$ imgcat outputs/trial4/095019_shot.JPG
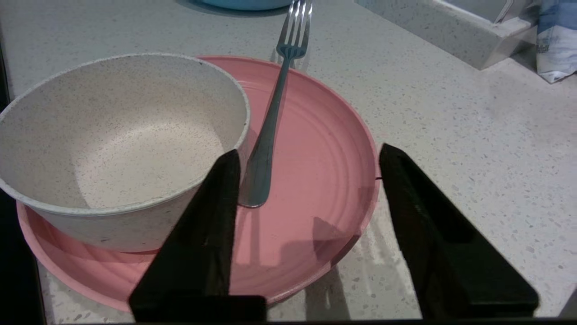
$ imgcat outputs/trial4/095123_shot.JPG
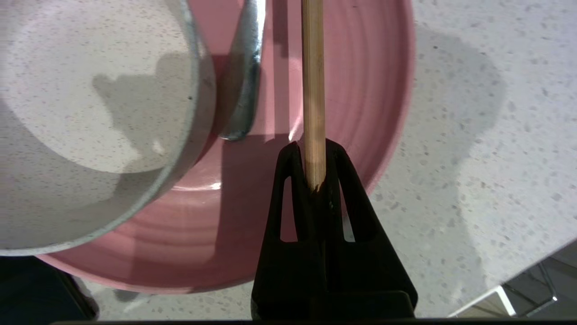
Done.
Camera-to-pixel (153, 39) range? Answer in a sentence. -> I'd say 0.140 meters.
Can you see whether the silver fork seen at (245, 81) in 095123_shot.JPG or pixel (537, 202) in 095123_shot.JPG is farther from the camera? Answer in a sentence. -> I'd go with pixel (537, 202) in 095123_shot.JPG.
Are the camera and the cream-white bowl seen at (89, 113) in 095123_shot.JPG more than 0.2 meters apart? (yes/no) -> no
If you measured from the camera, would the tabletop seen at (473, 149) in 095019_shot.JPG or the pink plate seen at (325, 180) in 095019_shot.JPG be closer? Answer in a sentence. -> It's the pink plate.
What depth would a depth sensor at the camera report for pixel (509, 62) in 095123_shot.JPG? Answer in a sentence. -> That's 0.166 meters.
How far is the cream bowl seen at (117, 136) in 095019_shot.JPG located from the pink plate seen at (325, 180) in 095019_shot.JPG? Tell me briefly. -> Around 0.143 meters.
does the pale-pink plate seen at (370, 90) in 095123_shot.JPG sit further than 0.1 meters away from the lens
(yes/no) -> yes
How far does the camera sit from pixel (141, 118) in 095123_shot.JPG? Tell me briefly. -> Approximately 0.146 meters.
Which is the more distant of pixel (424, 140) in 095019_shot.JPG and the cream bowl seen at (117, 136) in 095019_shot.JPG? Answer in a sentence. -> Pixel (424, 140) in 095019_shot.JPG is the farther one.
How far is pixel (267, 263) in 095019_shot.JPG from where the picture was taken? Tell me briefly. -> Roughly 0.160 meters.
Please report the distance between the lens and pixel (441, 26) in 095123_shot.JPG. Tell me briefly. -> Around 0.163 meters.
